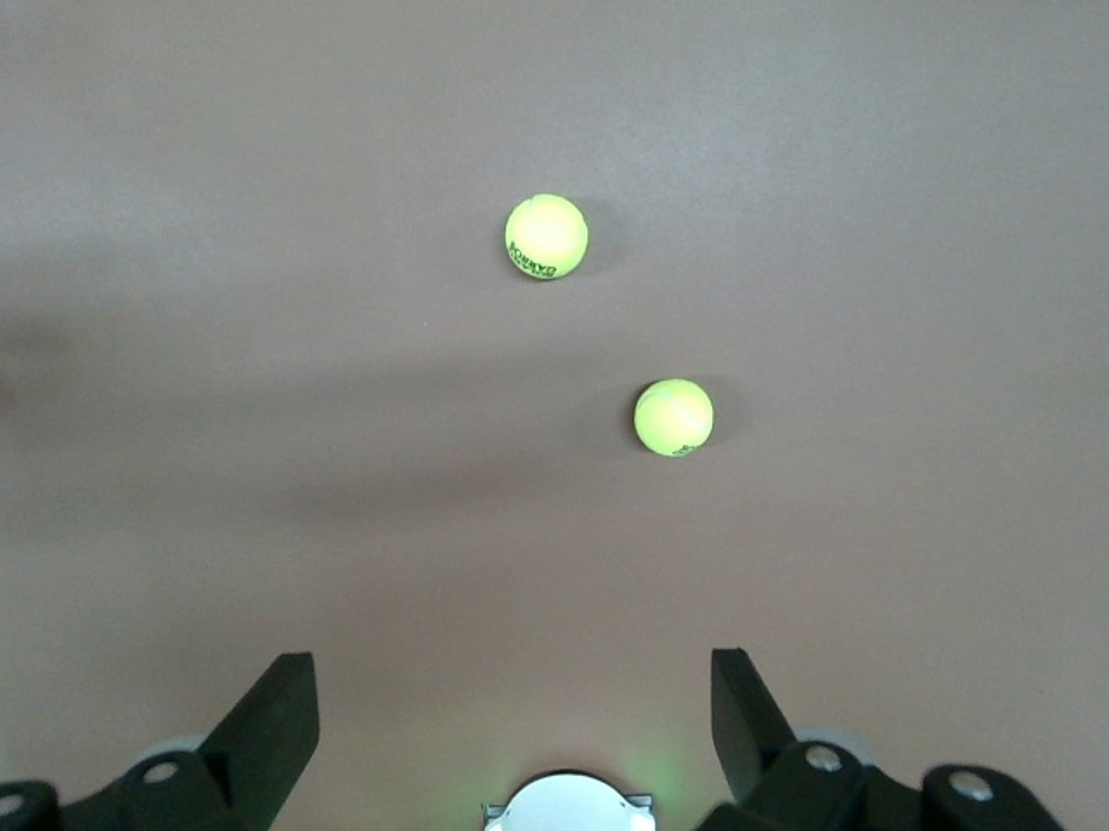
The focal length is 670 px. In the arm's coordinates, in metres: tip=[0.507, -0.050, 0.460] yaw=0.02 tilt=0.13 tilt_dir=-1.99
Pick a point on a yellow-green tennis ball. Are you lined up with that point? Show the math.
Yellow-green tennis ball: at (544, 232)
Going straight down, the gripper lands at: (568, 367)
Gap right in the image ≈ -0.017 m
Gap up in the image ≈ 0.117 m
Image right, in the arm's axes = (cos(yaw), sin(yaw)) = (cos(0.02), sin(0.02)) = (1.000, 0.020)
Image up, in the arm's axes = (-sin(yaw), cos(yaw)) = (-0.020, 1.000)
Move = gap right × image right + gap up × image up = -0.017 × (1.000, 0.020) + 0.117 × (-0.020, 1.000) = (-0.019, 0.117) m
Goal = tip + move = (0.507, -0.050) + (-0.019, 0.117) = (0.488, 0.067) m
Distance to move = √((-0.019)² + 0.117²) = 0.119 m
Lined up (within 0.02 m)? 0.119 ≥ 0.02, so no
